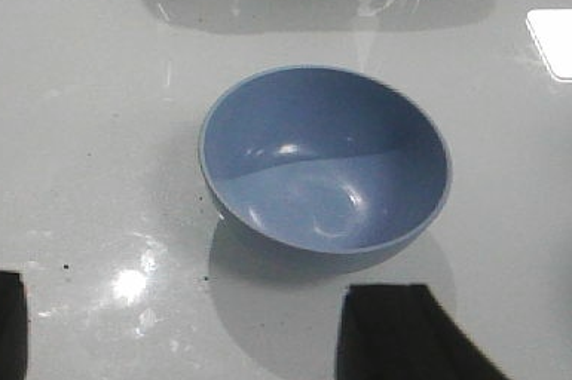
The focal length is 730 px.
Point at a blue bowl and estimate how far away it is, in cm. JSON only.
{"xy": [323, 162], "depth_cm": 45.2}
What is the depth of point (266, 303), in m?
0.393
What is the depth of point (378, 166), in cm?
43.6
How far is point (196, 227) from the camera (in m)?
0.425
